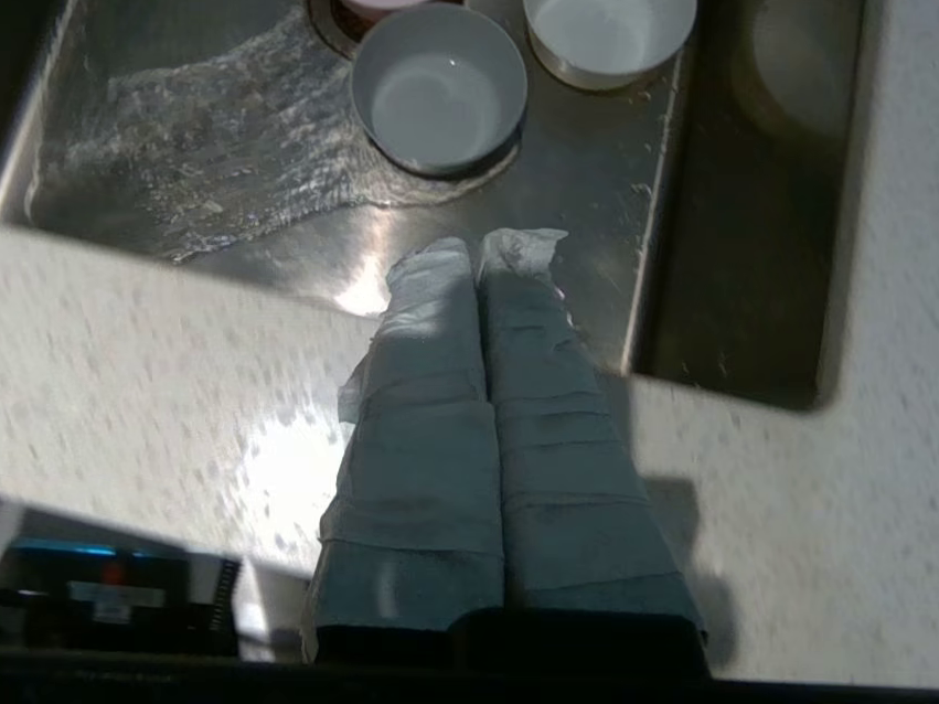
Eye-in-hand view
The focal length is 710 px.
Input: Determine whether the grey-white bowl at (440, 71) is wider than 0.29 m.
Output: No
